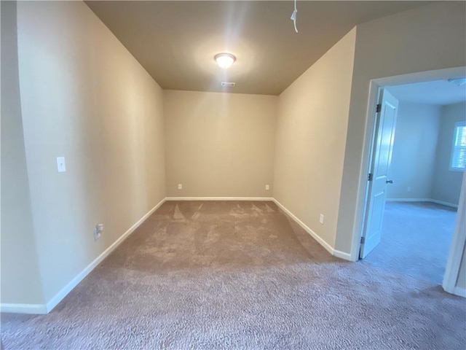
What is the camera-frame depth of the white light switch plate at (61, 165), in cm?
156.0
